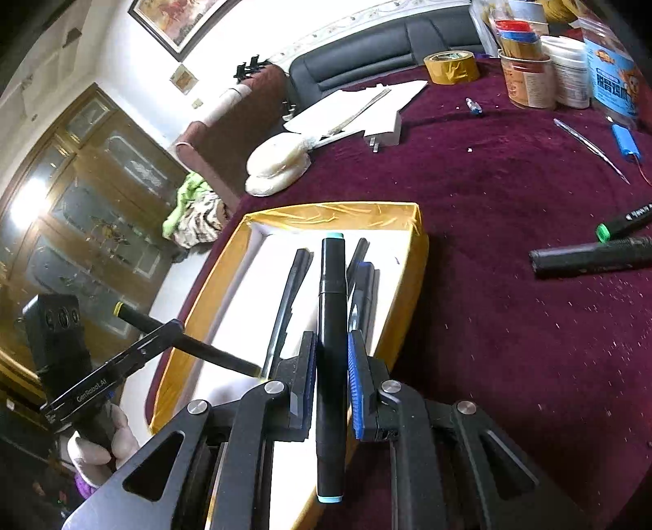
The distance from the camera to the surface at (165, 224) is 6.4 feet.
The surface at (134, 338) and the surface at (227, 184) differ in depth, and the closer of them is the surface at (227, 184).
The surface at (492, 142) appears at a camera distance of 0.7 feet.
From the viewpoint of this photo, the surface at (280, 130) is 4.1 feet away.
